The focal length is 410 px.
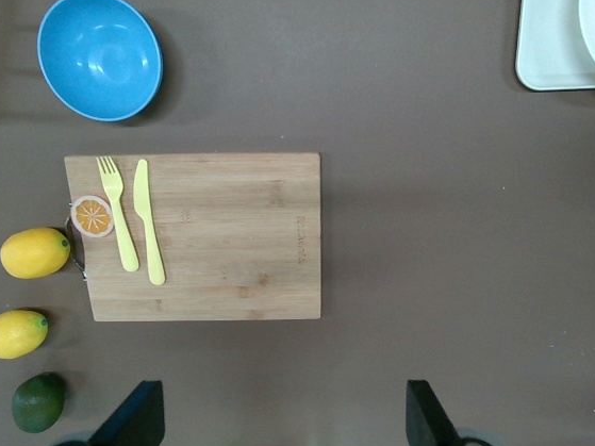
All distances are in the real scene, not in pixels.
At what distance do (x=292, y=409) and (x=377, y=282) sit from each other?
25.3 cm

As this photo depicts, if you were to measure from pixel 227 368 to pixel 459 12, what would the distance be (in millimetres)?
584

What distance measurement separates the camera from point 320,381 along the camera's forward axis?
0.636 meters

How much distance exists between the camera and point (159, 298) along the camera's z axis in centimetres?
59.1

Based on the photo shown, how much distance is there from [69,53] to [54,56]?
1.7cm

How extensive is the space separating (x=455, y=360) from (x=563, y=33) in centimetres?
47.0

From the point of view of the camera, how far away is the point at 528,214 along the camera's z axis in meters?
0.559

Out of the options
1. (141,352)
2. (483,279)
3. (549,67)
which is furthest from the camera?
(141,352)

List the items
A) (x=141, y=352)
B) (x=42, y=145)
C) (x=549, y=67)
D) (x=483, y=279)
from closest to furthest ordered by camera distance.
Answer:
(x=549, y=67) → (x=42, y=145) → (x=483, y=279) → (x=141, y=352)

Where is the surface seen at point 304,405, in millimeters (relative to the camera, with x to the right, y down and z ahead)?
(12, 290, 649)

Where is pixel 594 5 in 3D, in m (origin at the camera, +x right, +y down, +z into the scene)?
(0.358, -0.262, 0.488)

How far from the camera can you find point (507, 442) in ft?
2.174

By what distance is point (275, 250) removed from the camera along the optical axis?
22.42 inches

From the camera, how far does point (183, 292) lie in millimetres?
588

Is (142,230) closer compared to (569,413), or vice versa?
(142,230)

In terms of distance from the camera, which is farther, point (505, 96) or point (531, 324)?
point (531, 324)

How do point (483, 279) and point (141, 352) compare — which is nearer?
point (483, 279)

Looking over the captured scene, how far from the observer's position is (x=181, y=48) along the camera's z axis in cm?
51.3

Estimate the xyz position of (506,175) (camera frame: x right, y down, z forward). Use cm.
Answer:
(28.1, -6.5, 54.6)

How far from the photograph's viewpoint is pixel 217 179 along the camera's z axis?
1.784 ft

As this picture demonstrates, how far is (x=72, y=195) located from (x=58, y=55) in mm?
171

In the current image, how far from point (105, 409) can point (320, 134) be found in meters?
0.544

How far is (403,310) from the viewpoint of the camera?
60.2 cm
